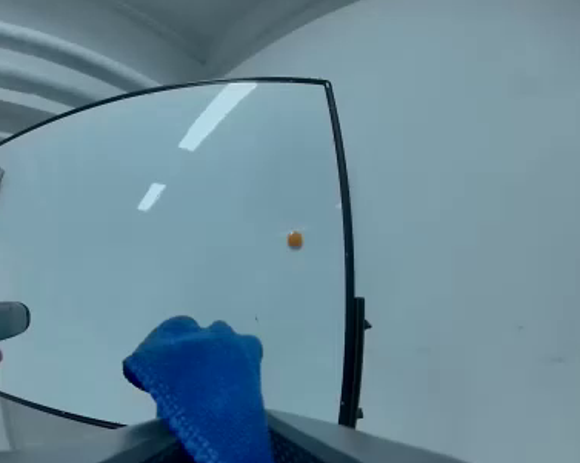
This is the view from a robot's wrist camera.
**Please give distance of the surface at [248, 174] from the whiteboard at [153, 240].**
Roughly 10.0 inches

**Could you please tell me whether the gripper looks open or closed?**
Closed, holding a cloth

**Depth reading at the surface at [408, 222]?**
Roughly 21.5 inches

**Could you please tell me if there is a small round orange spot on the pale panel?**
Yes, there is

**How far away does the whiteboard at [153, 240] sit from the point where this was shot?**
Roughly 17.4 inches

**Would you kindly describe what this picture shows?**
A blue cloth is held in front of a pale, shiny panel with a dark frame, which has a small orange spot on it and reflections of lights.

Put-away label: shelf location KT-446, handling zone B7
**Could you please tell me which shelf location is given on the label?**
The shelf location is KT-446.

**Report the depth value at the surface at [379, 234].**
Roughly 20.7 inches

